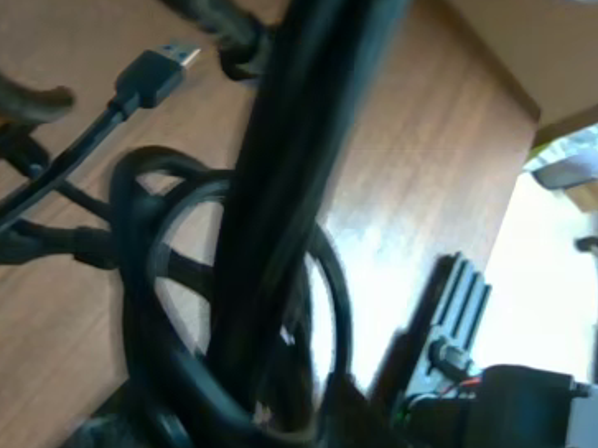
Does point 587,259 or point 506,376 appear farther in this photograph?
point 587,259

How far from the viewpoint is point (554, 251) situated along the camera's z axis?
217.2 cm

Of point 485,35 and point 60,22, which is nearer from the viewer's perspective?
point 60,22

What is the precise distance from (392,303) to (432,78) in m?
0.312

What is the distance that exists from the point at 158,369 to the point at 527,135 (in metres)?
0.797

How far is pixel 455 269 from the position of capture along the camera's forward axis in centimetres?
59.2

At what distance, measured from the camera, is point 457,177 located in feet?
2.186

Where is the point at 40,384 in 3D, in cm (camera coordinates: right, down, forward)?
(-17.3, 10.8, 34.5)

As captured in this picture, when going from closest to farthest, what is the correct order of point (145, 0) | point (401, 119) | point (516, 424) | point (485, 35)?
point (516, 424) → point (145, 0) → point (401, 119) → point (485, 35)

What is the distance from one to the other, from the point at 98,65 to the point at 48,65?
4.0 cm

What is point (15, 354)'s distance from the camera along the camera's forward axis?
0.341 metres

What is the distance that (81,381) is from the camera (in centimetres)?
36.1

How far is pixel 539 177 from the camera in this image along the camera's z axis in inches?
92.64

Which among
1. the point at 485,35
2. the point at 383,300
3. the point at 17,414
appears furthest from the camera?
the point at 485,35

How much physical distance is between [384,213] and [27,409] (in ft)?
1.259

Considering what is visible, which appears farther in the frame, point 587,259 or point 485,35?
point 587,259

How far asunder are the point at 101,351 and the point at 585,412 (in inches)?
12.86

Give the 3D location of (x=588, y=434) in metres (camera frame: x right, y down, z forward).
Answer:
(0.180, 0.131, 0.353)

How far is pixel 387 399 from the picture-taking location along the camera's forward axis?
0.513 metres

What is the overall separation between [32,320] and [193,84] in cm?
24.8

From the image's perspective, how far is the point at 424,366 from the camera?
515 millimetres

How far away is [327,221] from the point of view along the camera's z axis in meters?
0.528

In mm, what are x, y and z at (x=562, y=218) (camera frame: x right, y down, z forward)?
(1063, -25, 2271)
